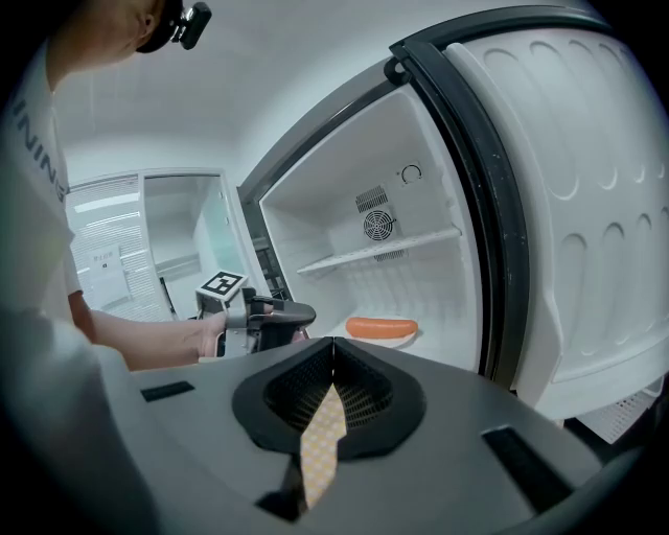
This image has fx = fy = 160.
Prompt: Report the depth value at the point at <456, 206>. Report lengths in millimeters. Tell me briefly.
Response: From the lens, the point at <456, 206> is about 145 millimeters away.

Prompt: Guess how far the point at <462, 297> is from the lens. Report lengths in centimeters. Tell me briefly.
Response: The point at <462, 297> sits 31.3 centimeters from the camera.

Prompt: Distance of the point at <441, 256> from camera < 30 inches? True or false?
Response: true

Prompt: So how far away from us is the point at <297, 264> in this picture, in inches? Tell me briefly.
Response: The point at <297, 264> sits 15.2 inches from the camera.

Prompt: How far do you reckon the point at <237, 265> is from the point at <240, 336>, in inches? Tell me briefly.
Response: Going straight from the point at <237, 265> to the point at <240, 336> covers 69.9 inches.

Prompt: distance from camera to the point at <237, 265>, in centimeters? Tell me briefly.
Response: The point at <237, 265> is at a depth of 164.6 centimeters.

